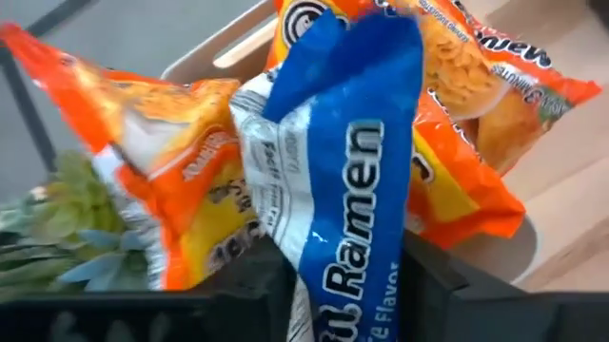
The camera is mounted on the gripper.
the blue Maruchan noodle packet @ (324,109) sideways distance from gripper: 0.006 metres to the left
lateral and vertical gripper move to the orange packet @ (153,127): 0.064 metres to the left / 0.034 metres up
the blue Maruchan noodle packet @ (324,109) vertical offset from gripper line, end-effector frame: 0.046 metres up
